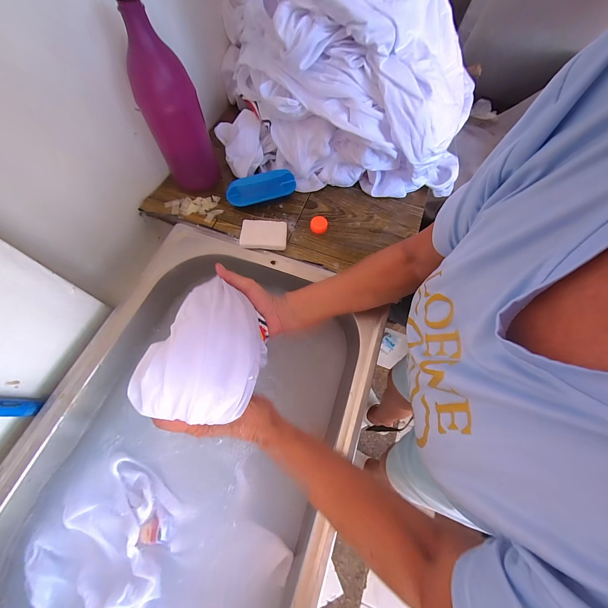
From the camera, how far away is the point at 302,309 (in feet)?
1.262

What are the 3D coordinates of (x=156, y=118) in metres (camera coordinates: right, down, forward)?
(-0.222, -0.280, 0.391)

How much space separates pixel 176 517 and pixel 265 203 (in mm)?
503

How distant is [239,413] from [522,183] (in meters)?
0.314

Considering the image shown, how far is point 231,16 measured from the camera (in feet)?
1.682

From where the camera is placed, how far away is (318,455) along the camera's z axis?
294 millimetres

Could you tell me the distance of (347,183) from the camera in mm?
510

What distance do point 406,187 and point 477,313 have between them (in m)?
0.414

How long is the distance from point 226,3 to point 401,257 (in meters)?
0.598

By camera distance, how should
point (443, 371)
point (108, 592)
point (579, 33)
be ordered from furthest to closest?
point (579, 33)
point (108, 592)
point (443, 371)

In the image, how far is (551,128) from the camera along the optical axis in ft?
0.516

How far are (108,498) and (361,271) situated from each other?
0.464 metres

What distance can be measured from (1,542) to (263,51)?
0.756m

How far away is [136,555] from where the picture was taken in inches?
12.79

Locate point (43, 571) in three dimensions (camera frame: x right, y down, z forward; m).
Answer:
(-0.316, 0.325, 0.314)

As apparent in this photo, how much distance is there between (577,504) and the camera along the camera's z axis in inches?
4.85

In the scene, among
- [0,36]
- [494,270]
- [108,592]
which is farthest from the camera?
[0,36]

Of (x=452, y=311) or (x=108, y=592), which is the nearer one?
(x=452, y=311)

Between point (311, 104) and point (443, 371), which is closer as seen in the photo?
point (443, 371)

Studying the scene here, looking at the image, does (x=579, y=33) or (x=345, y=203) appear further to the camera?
(x=579, y=33)

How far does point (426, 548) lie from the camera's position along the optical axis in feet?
0.790

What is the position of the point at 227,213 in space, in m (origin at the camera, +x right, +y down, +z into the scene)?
(-0.144, -0.170, 0.488)

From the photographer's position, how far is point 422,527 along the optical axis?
0.259 meters
